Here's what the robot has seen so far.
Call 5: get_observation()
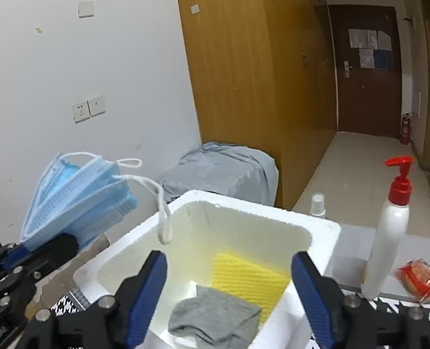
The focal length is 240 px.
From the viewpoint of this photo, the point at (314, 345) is 8.3 inches away.
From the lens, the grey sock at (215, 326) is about 8.0 inches away.
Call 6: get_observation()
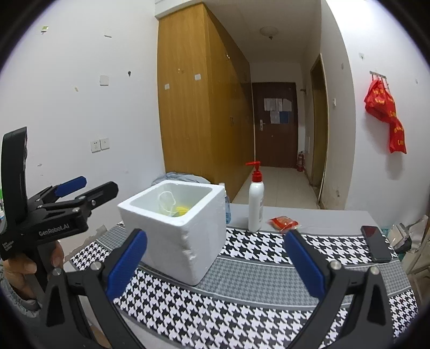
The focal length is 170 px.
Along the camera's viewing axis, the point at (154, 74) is 55.0 inches out.
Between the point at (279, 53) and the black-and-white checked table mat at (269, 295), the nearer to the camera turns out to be the black-and-white checked table mat at (269, 295).
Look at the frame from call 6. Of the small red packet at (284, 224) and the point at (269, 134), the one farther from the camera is the point at (269, 134).
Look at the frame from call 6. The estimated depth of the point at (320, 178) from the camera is 95.7 inches.
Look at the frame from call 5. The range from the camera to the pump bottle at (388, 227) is 8.0 inches.
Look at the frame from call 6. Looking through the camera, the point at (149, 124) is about 58.0 inches away.
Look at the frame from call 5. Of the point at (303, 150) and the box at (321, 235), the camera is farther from the point at (303, 150).
